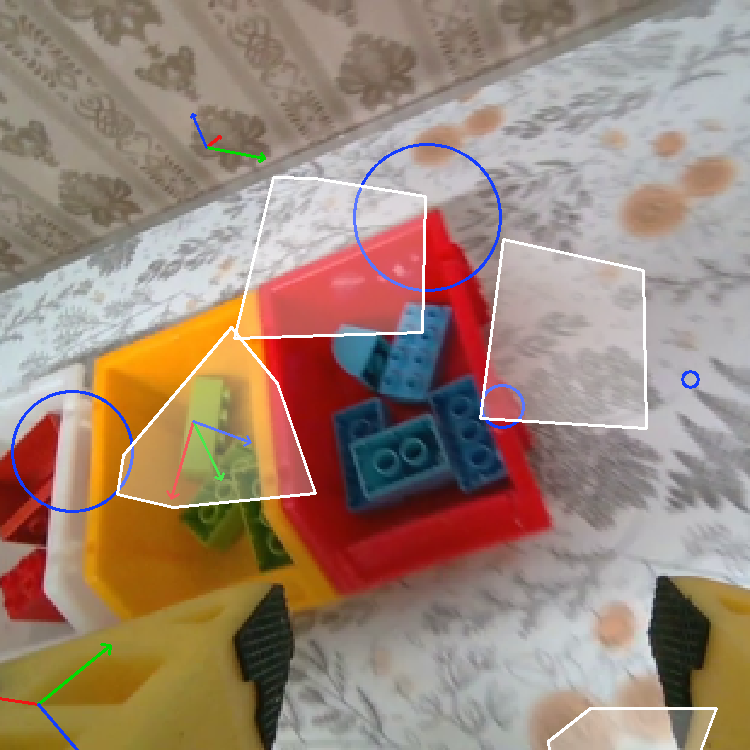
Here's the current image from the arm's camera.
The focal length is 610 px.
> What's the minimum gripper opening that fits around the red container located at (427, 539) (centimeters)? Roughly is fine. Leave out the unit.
12
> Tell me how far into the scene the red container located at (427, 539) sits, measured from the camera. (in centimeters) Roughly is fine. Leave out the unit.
31
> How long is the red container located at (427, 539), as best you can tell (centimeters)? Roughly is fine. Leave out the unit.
18
